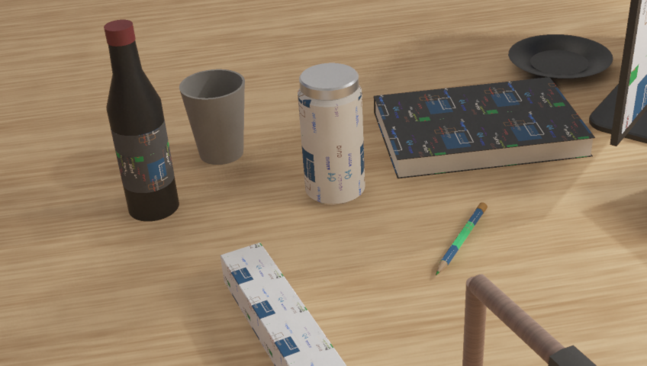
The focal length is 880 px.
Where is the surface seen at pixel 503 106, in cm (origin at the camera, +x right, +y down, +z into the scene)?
(23.4, -10.0, 114.4)

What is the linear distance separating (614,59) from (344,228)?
0.562m

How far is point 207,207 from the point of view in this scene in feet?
3.404

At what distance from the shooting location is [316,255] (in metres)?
0.950

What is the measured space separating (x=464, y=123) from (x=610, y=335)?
1.226ft

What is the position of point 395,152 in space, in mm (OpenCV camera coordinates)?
(87, -36, 1063)

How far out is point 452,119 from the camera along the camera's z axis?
1123 mm

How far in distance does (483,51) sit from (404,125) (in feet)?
0.980

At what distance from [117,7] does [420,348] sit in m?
1.004

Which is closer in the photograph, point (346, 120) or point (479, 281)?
point (479, 281)

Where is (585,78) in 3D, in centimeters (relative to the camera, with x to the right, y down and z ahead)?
(37.4, -15.0, 125.6)

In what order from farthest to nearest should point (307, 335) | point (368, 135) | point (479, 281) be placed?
point (368, 135)
point (307, 335)
point (479, 281)

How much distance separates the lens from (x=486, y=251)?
93.9cm

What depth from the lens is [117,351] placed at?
0.842 meters

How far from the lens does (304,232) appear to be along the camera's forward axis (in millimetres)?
986

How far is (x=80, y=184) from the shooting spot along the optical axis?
1.095m

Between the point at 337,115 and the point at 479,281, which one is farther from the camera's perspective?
the point at 337,115

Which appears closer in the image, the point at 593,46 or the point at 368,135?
the point at 368,135

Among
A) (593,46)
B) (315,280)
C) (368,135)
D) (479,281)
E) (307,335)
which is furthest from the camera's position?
(593,46)

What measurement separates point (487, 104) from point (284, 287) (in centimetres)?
44.1

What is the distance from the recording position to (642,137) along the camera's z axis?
43.26 inches

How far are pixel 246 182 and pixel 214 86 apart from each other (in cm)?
13.8

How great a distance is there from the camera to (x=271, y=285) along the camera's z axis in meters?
0.855
